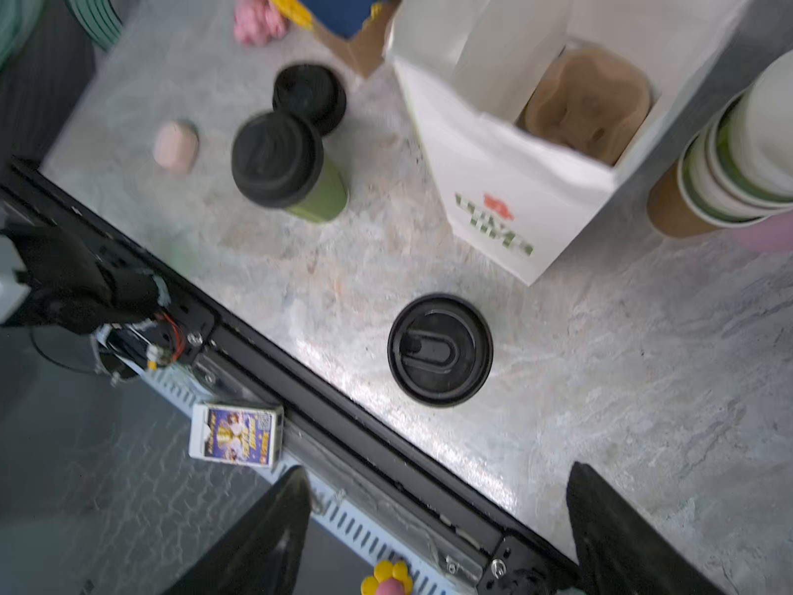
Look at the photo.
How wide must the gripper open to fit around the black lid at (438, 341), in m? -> 0.083 metres.
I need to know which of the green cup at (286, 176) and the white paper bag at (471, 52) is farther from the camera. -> The green cup.
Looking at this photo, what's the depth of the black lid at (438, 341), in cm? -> 26.7 centimetres.
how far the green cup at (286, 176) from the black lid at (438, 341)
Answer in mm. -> 193 millimetres.
